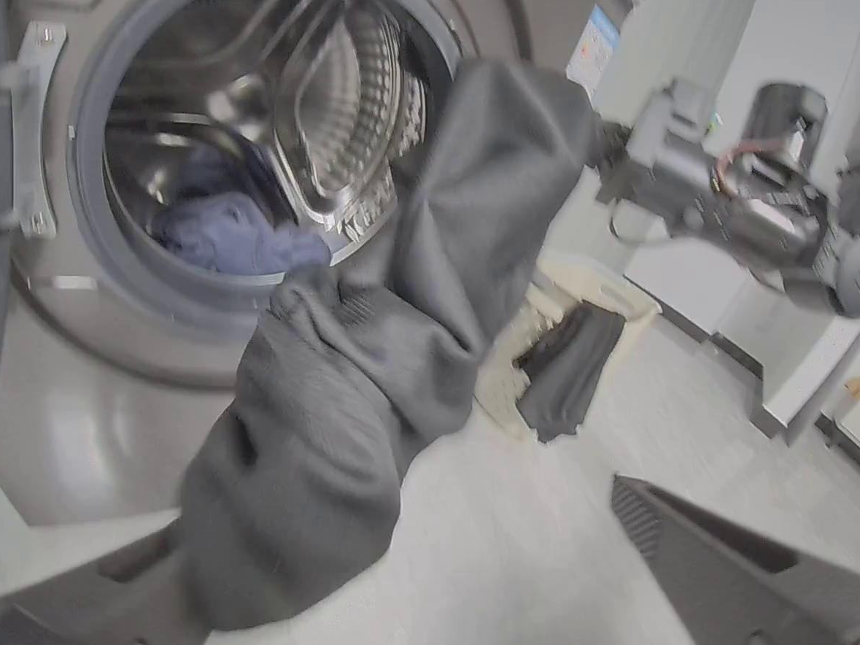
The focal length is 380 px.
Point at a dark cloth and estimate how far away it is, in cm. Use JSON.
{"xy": [569, 371], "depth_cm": 62.9}
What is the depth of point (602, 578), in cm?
53.2
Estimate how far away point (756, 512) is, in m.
0.827
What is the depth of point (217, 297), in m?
0.319
